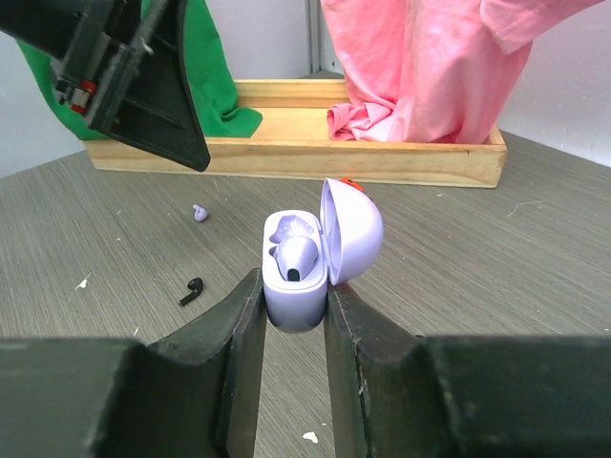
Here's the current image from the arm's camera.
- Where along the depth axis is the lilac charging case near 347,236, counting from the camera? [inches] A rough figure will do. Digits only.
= 4
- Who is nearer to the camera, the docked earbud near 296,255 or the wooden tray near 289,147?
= docked earbud
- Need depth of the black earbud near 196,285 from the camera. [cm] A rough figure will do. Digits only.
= 37
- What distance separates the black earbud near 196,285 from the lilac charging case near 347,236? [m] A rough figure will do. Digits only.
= 0.29
